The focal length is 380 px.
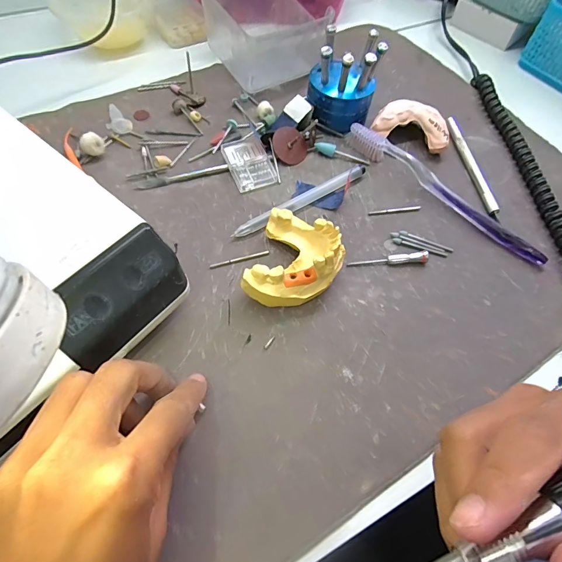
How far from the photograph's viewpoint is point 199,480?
0.205 m

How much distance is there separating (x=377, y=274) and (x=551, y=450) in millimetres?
164

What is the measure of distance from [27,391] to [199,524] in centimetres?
14.8

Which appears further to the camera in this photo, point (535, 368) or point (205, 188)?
point (205, 188)

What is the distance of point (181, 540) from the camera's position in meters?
0.190

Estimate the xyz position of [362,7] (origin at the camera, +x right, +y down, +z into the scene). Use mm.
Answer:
(110, -369, 513)

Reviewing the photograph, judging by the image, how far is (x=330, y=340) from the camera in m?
0.249

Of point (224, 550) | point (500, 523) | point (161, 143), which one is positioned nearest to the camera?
point (500, 523)

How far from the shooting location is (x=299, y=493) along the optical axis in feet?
0.669

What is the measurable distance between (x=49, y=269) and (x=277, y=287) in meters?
0.124

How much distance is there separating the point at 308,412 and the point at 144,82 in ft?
1.125

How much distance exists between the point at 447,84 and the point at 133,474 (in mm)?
450

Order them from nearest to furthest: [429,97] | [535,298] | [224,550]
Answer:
[224,550]
[535,298]
[429,97]

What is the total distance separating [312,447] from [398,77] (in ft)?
1.249

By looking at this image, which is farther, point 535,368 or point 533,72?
point 533,72

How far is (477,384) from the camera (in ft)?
0.790

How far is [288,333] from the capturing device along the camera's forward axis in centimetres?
25.0

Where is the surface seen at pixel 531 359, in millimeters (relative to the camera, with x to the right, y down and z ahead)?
(165, 52, 252)

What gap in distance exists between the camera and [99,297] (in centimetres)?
19.0

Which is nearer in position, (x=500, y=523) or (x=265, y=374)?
(x=500, y=523)

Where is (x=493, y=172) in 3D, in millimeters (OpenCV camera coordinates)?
(193, -99, 345)

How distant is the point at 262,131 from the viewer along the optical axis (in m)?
0.342

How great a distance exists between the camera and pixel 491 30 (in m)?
0.442
